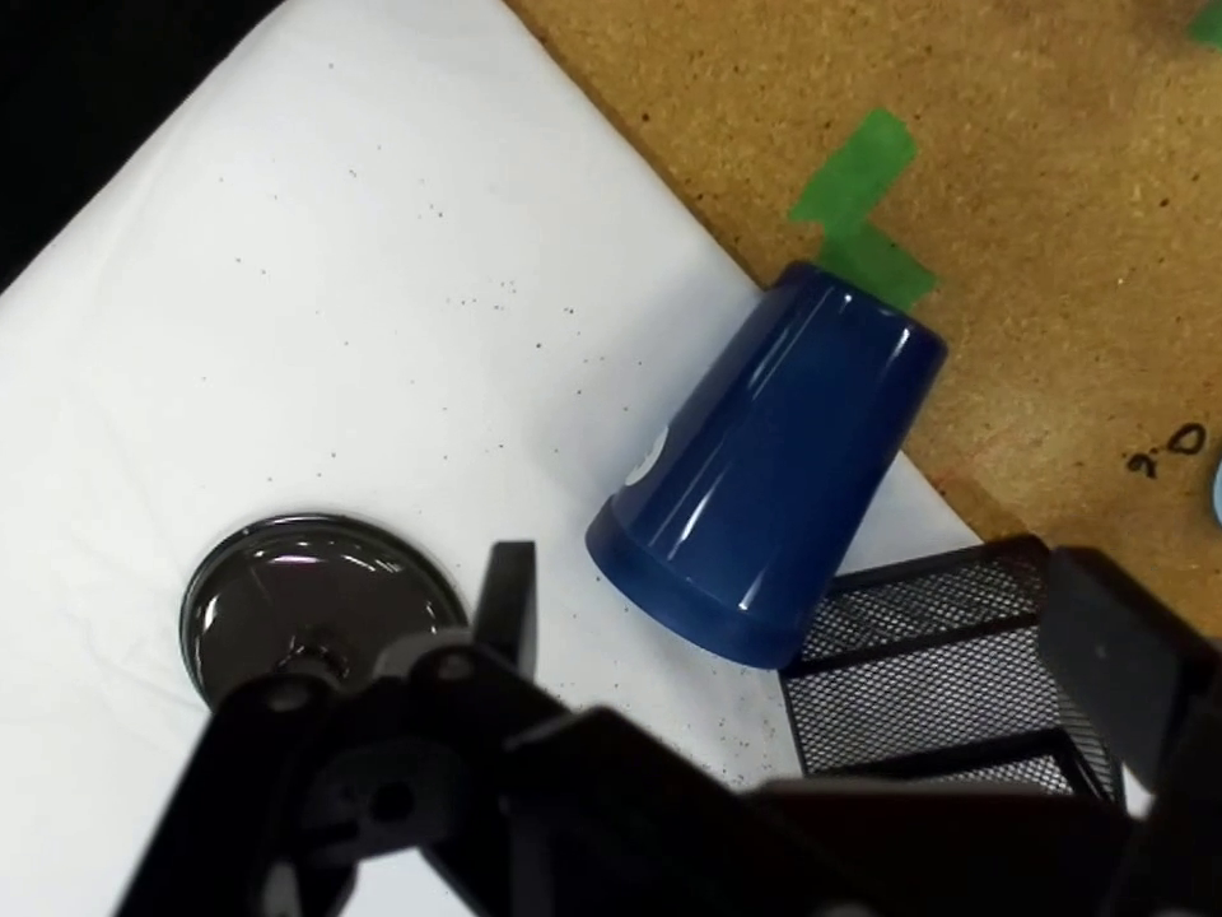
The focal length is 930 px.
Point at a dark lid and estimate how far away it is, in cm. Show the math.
Location: (323, 600)
Endpoints: (179, 620), (451, 583)
Size in the image = sqrt((451 - 179)^2 + (620 - 583)^2) = 275 px
Real size: about 11.0 cm
Distance = focal length * real size / size in the image = 930 * 11.0 / 275 = 37.2 cm
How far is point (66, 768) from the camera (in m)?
0.418
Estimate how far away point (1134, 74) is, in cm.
31.4
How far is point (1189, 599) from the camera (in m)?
0.380
